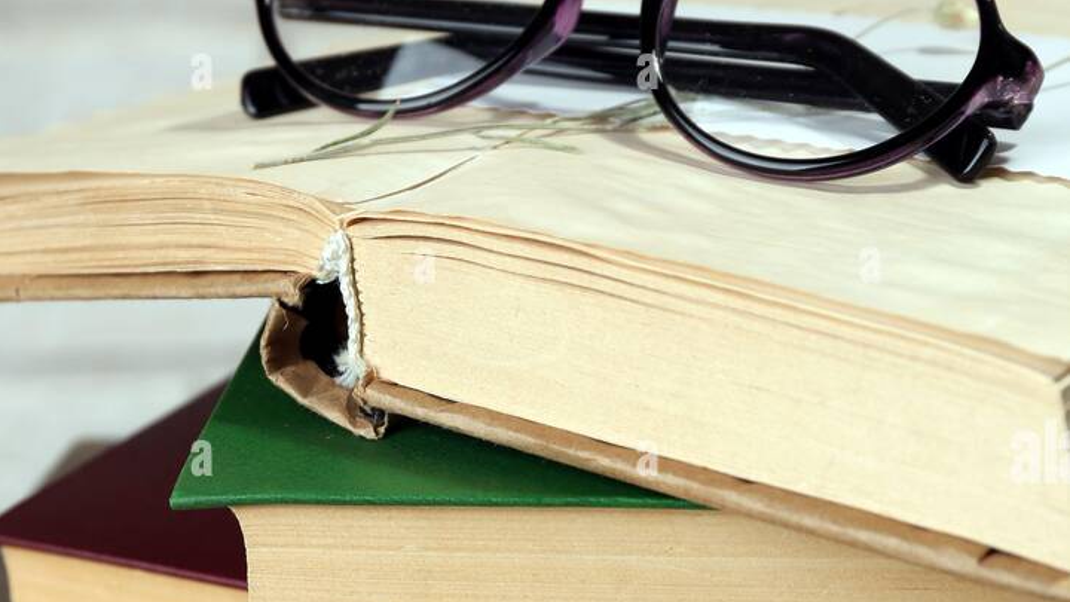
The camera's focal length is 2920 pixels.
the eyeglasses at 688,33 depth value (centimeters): 48.7
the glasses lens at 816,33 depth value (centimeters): 48.3
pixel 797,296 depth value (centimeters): 40.2
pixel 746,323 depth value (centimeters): 40.6
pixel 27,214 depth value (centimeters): 46.4
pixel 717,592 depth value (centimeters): 42.9
